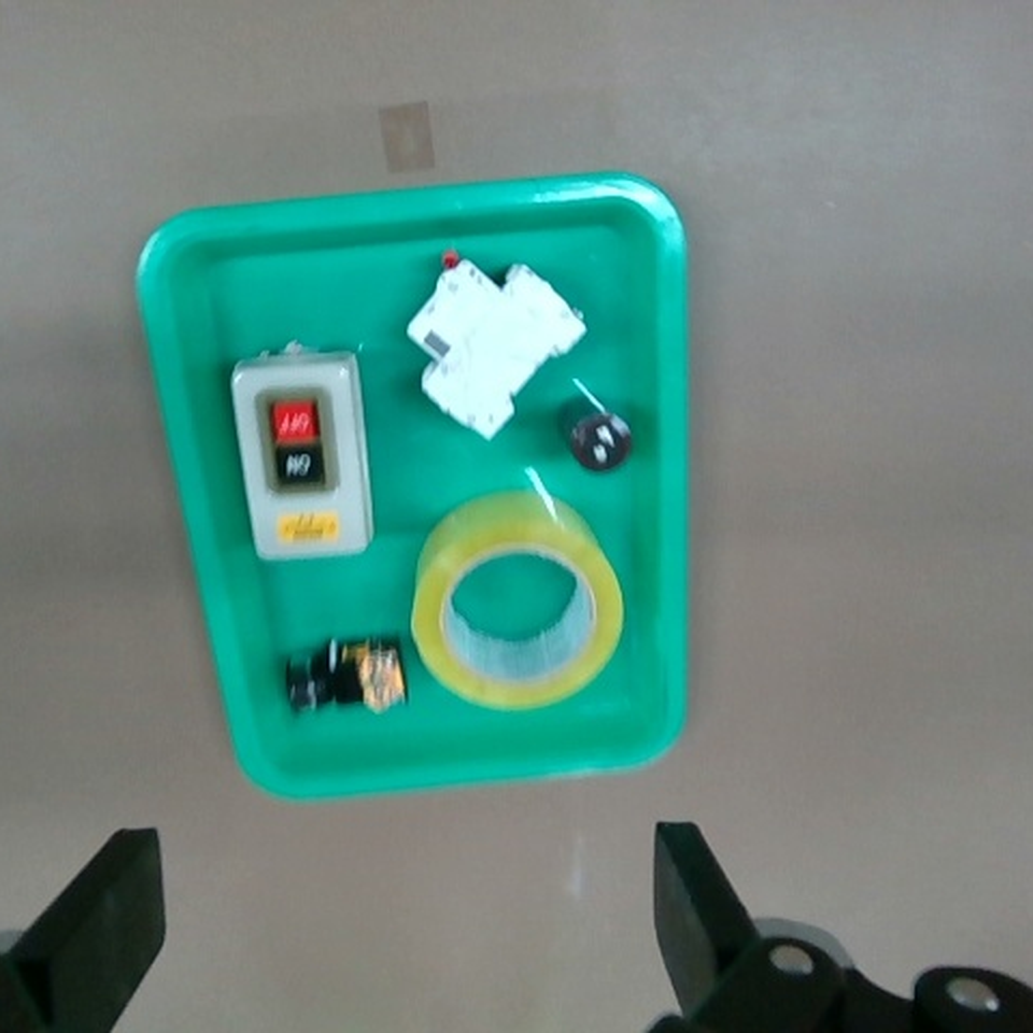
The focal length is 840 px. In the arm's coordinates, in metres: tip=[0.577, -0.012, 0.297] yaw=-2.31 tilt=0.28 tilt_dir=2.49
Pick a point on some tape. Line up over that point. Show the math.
Tape: pixel (541, 668)
Spot straight below the gripper: (430, 438)
Error right in the picture ≈ 0.059 m
Error up in the picture ≈ -0.125 m
Picture right, in the arm's axes = (cos(yaw), sin(yaw)) = (cos(-2.31), sin(-2.31)) = (-0.674, -0.739)
Picture up, in the arm's axes = (-sin(yaw), cos(yaw)) = (0.739, -0.674)
Move = error right · picture right + error up · picture up = 0.059 · (-0.674, -0.739) + (-0.125) · (0.739, -0.674) = (-0.132, 0.041) m
New position = tip + move = (0.577, -0.012) + (-0.132, 0.041) = (0.445, 0.029) m
Length of the move = √((-0.132)² + 0.041²) = 0.138 m
Lined up before moving (within 0.02 m)? 0.138 ≥ 0.02, so no
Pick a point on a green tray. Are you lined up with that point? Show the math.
Green tray: pixel (326, 274)
Spot straight below the gripper: (430, 438)
Error right in the picture ≈ -0.050 m
Error up in the picture ≈ 0.087 m
Picture right, in the arm's axes = (cos(yaw), sin(yaw)) = (cos(-2.31), sin(-2.31)) = (-0.674, -0.739)
Picture up, in the arm's axes = (-sin(yaw), cos(yaw)) = (0.739, -0.674)
Move = error right · picture right + error up · picture up = -0.050 · (-0.674, -0.739) + 0.087 · (0.739, -0.674) = (0.098, -0.022) m
New position = tip + move = (0.577, -0.012) + (0.098, -0.022) = (0.675, -0.034) m
Length of the move = √(0.098² + (-0.022)²) = 0.100 m
Lined up (within 0.02 m)? 0.100 ≥ 0.02, so no
